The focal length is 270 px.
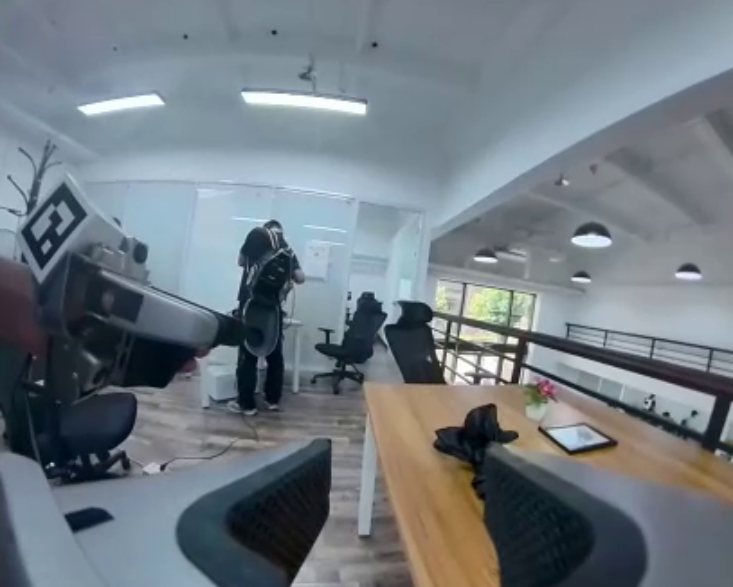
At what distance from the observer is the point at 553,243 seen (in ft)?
17.65

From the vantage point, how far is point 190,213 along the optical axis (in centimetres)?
336.4

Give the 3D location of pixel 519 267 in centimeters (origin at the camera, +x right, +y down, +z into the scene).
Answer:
(344.1, -64.0, 556.3)

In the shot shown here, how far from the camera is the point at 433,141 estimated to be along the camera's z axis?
11.483 feet

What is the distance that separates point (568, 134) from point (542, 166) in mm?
308

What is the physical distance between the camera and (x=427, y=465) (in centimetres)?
51.1

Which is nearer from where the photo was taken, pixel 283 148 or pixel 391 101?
pixel 391 101

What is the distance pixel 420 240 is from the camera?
3.63 meters

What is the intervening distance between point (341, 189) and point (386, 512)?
3.44m

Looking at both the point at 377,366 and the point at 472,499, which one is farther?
the point at 377,366

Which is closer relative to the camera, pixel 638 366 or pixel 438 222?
pixel 638 366

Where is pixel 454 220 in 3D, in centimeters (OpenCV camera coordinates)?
(103.1, -88.4, 308.5)

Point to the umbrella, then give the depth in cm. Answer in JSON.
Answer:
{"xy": [474, 438], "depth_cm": 48.4}

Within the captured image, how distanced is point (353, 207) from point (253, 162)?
1.46 metres

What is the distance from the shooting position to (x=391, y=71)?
2.43 metres

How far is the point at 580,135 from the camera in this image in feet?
3.73

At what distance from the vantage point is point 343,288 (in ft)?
11.82

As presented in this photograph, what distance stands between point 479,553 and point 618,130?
178.2cm
